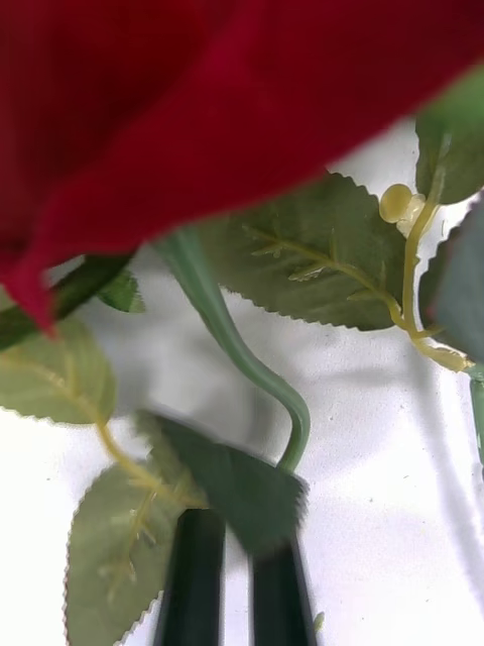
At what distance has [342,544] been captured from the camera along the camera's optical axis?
0.12m

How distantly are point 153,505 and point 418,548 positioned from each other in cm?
8.7

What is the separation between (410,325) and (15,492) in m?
0.10

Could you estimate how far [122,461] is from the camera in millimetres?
98

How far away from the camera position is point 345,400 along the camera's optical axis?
0.343ft

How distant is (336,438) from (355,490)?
0.064 feet

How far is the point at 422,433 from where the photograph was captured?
0.368 ft

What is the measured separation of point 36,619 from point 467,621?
143mm

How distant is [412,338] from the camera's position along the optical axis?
10.0 cm

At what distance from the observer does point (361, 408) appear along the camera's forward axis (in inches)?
4.18

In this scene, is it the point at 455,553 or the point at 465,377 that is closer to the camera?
the point at 465,377

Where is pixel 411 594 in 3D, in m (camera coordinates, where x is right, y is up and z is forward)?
(0.058, -0.091, 0.131)

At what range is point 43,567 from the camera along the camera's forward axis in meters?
0.10

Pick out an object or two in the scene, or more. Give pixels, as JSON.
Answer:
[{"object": "red flowers", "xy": [203, 111]}]

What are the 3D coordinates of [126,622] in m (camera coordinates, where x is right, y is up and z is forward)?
(-0.031, -0.081, 0.106)

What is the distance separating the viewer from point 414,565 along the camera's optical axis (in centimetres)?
12.8

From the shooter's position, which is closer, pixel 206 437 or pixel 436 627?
pixel 206 437
